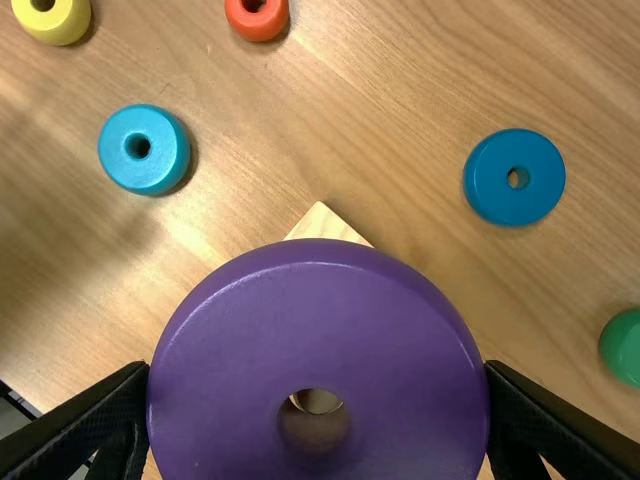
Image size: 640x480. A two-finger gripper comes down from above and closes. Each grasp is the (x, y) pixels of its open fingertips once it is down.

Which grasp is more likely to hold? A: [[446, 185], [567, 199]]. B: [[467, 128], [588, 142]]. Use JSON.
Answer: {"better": "A", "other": "slips"}

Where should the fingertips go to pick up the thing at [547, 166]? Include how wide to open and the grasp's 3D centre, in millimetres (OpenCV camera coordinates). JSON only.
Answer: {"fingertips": [[496, 117], [519, 240]], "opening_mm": 89, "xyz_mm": [138, -45, 274]}

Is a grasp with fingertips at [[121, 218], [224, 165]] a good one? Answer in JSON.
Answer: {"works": false, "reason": "slips"}

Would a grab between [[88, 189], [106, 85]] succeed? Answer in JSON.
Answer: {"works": false, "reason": "slips"}

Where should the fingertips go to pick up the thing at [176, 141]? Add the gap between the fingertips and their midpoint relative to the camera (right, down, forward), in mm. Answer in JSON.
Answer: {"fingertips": [[130, 205], [170, 97]], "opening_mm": 83, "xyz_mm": [-118, -65, 279]}

